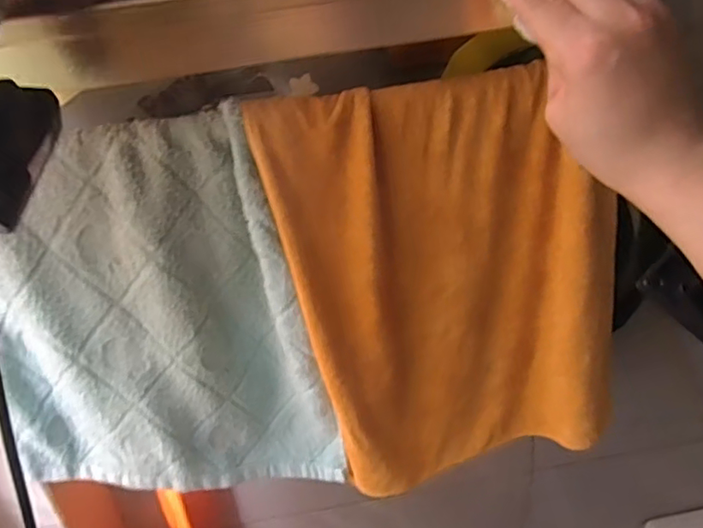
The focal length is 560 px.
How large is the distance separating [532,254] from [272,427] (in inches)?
11.72

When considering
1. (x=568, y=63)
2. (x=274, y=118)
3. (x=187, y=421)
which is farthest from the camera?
(x=187, y=421)

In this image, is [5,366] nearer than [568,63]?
No

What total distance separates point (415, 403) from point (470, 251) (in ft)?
0.52

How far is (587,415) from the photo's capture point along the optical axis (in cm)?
52.6

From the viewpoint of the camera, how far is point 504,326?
0.51 metres

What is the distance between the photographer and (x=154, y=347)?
1.552ft

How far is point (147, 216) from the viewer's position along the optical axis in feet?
1.36

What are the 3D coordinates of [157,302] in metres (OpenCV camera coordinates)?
(-0.152, 0.030, 0.448)

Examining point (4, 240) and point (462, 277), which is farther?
point (462, 277)

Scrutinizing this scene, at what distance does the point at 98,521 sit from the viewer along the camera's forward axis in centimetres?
69.3

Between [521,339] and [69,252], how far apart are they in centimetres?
39.2

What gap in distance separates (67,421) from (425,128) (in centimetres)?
41.0

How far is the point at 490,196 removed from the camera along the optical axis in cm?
44.9

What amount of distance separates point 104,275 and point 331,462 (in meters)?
0.28

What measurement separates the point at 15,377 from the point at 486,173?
0.43 m

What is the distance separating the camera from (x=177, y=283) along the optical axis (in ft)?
1.46

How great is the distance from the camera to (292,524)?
0.82 meters

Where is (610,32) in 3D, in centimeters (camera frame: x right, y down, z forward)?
(11.7, -10.5, 25.0)

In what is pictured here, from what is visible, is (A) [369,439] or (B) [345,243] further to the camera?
(A) [369,439]

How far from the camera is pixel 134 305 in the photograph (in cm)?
45.4

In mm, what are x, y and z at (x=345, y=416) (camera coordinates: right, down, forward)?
(-5, 134, 498)

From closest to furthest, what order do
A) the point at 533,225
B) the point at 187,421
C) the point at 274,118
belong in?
the point at 274,118 → the point at 533,225 → the point at 187,421
